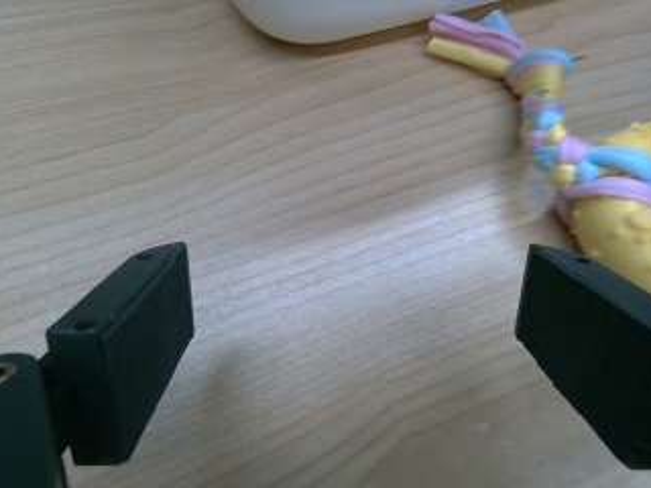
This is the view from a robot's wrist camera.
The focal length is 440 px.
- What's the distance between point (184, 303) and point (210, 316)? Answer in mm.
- About 31 millimetres.
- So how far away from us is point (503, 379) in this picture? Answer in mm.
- About 112 millimetres.
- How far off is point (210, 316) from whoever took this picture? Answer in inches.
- About 4.7 inches.
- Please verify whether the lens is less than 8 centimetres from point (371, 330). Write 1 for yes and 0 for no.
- 0
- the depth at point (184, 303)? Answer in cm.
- About 8.8 centimetres.
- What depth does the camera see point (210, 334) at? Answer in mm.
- About 116 millimetres.
